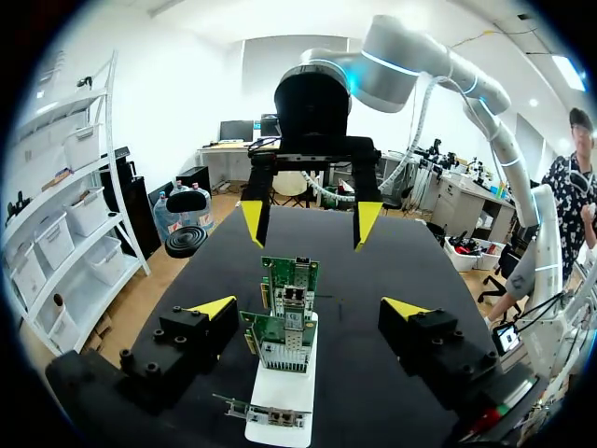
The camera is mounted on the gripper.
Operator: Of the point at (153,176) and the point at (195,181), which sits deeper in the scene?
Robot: the point at (195,181)
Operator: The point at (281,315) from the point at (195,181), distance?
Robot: 2.38 m
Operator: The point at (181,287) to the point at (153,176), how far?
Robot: 2.13 m
